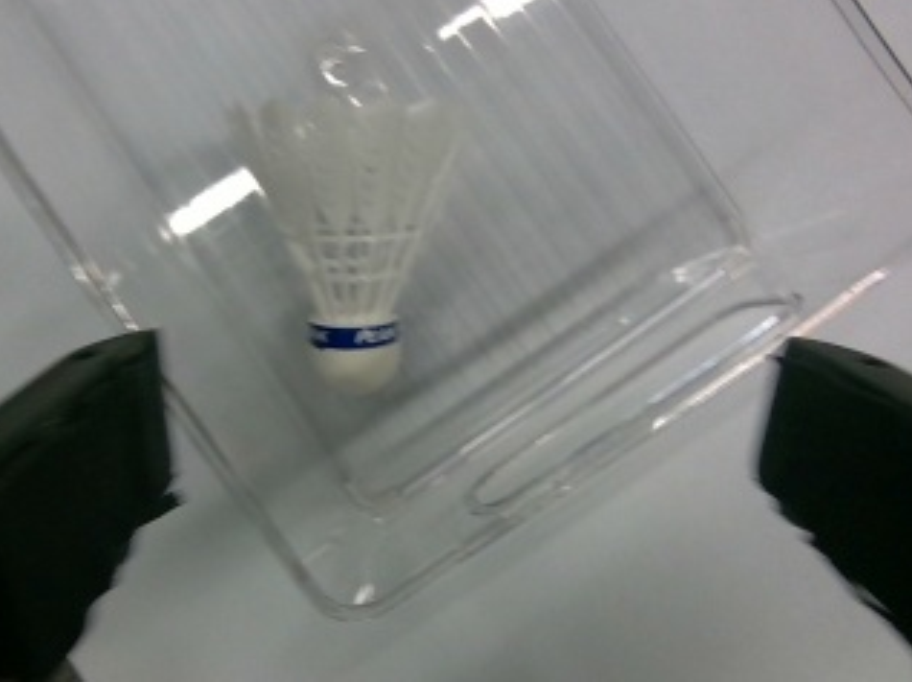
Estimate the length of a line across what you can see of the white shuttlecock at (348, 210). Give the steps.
True span ~ 9.1 cm
Opposite edges: (348, 102), (348, 392)
Span in pixels = 392 - 102 = 290 px
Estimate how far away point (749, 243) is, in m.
0.198
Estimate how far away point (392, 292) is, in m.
0.177
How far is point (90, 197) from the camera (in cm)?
20.0
